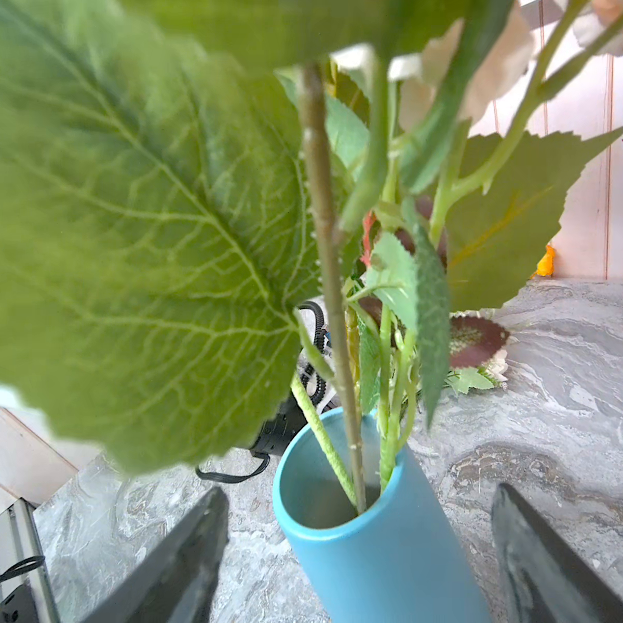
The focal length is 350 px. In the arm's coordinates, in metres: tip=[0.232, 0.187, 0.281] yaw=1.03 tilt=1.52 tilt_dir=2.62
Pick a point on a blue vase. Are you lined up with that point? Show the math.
Blue vase: at (384, 551)
Where the gripper would land if lowered straight down: (352, 503)
Error right in the image ≈ -0.011 m, after correcting for the viewing angle (in raw pixels, the point is right of the landing spot)
Error up in the image ≈ 0.022 m, after correcting for the viewing angle (in raw pixels, the point is below the landing spot)
Image right, in the arm's axes = (cos(yaw), sin(yaw)) = (cos(1.03), sin(1.03)) = (0.515, 0.857)
Image up, in the arm's axes = (-sin(yaw), cos(yaw)) = (-0.857, 0.515)
Move = error right · image right + error up · image up = -0.011 · (0.515, 0.857) + 0.022 · (-0.857, 0.515) = (-0.025, 0.002) m
Goal = tip + move = (0.232, 0.187) + (-0.025, 0.002) = (0.207, 0.189) m
Distance to move = √((-0.025)² + 0.002²) = 0.025 m
Lined up (within 0.02 m)? 0.025 ≥ 0.02, so no
